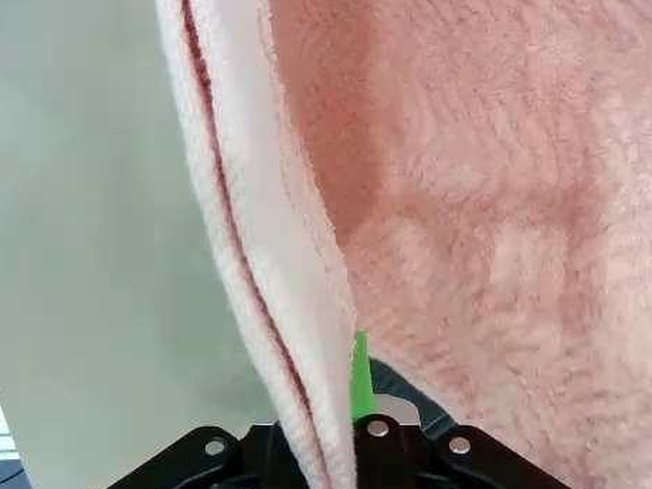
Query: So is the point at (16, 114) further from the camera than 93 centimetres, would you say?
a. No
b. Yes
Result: a
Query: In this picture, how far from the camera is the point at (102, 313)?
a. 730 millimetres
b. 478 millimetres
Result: b
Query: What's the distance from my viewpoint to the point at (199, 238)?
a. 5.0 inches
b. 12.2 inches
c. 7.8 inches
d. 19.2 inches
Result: d
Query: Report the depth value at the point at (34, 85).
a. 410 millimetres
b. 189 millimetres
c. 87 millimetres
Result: a
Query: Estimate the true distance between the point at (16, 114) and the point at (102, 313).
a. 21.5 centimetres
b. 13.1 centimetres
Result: a
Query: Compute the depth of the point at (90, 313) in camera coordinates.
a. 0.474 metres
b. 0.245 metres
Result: a
